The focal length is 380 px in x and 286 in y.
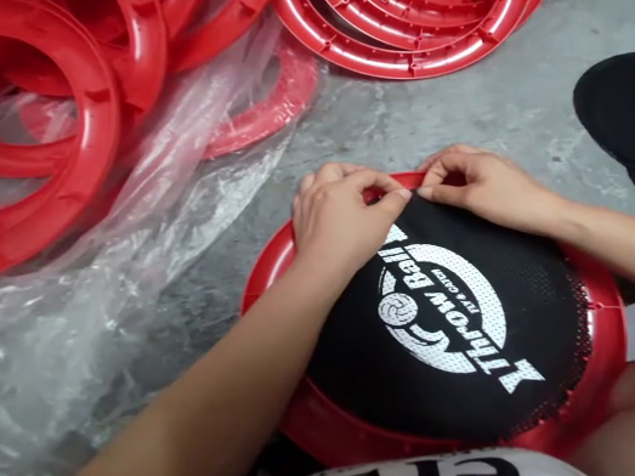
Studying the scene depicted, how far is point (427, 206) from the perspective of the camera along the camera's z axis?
329 millimetres

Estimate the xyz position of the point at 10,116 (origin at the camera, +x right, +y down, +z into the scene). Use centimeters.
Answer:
(-30.5, -16.5, 42.4)

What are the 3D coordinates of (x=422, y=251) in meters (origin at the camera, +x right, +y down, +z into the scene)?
(0.088, 0.016, 0.321)

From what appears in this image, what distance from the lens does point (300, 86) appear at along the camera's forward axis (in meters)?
0.38

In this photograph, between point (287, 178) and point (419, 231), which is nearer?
point (419, 231)

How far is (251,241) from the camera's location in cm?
38.2

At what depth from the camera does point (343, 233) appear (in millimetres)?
277

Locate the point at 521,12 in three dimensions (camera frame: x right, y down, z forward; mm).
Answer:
(228, -335, 344)

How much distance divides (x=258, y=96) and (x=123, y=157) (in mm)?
145

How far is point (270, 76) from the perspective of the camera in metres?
0.39

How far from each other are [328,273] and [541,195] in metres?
0.17

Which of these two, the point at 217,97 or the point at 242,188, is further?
the point at 242,188

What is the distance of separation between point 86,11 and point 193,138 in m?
0.24

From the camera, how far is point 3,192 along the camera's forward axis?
420 millimetres

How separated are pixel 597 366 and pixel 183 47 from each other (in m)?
0.49

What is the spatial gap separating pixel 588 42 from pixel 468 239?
14.53 inches

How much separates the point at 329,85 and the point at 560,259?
1.109 feet

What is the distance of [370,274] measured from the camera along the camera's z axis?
329 mm

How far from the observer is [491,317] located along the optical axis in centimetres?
29.9

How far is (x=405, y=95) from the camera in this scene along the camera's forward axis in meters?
0.39
